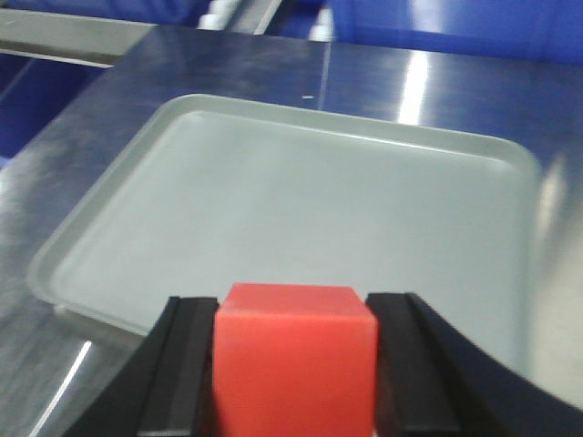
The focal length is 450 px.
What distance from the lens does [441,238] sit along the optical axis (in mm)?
326

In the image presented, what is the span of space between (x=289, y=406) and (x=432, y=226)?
266 mm

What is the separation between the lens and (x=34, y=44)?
2.182ft

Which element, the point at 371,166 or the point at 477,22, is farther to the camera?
the point at 477,22

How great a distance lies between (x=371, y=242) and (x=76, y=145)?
11.97 inches

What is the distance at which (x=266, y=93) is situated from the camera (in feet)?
1.53

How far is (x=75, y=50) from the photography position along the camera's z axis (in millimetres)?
652

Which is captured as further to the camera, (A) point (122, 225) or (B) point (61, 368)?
(A) point (122, 225)

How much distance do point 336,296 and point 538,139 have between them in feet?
1.10

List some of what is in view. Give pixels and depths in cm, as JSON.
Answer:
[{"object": "red block", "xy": [293, 360], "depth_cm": 9.1}, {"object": "grey tray", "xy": [301, 210], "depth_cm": 35.5}]

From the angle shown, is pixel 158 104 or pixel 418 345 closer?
pixel 418 345

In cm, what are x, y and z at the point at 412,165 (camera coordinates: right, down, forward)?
(10.0, -3.2, 37.3)

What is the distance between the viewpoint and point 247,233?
0.35m

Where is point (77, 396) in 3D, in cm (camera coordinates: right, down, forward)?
(-13.5, 12.3, 28.8)

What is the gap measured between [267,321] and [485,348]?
8.88 inches

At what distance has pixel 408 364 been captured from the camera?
0.09 meters

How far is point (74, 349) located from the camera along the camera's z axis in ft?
1.01

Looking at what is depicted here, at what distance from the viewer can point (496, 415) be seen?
0.06 metres
